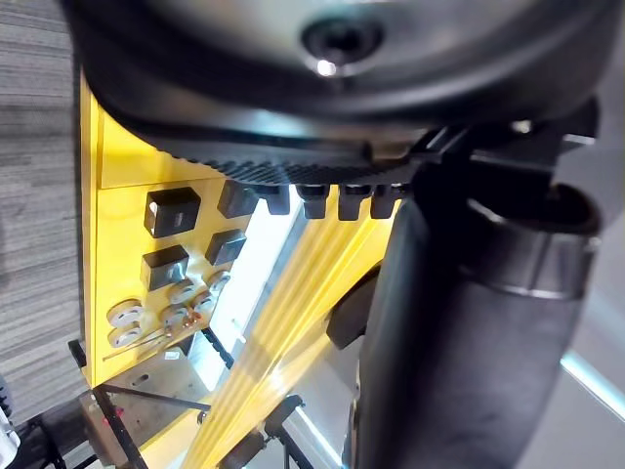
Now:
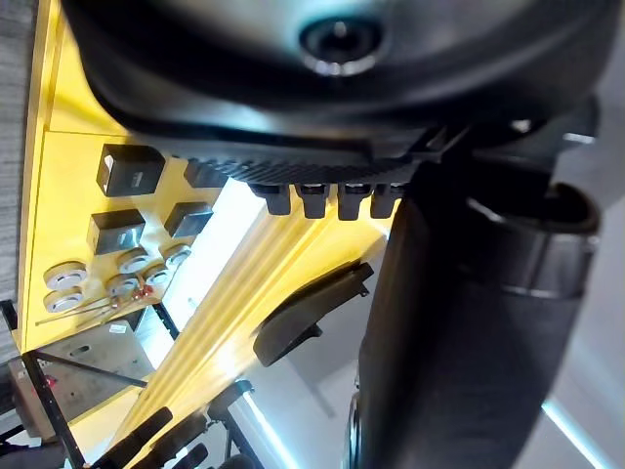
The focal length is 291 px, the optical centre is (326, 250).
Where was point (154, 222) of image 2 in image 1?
[196, 254]
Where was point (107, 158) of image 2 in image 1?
[152, 205]
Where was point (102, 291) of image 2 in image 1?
[156, 323]
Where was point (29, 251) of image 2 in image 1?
[93, 294]
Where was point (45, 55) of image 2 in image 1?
[91, 123]
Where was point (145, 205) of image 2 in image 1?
[187, 240]
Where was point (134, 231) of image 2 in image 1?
[180, 265]
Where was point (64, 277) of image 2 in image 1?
[124, 315]
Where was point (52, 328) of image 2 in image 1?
[116, 362]
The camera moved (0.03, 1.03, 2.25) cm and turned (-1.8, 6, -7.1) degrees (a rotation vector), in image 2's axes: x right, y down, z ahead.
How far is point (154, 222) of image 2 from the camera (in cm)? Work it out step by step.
Match in image 1: (196, 254)
Lens distortion: small
With the camera's turn undone = (196, 254) rotated by (1.8, -6, 7.1) degrees = (159, 226)
Disparity in x = 159 − 154 = 5 px, too small to triangulate
Estimated depth ≈ 89.4 cm
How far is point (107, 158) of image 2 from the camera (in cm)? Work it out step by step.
Match in image 1: (152, 205)
Lens distortion: small
With the camera's turn undone = (152, 205) rotated by (1.8, -6, 7.1) degrees = (115, 167)
Disparity in y = 167 − 158 = 9 px, too small to triangulate
Estimated depth ≈ 60.4 cm
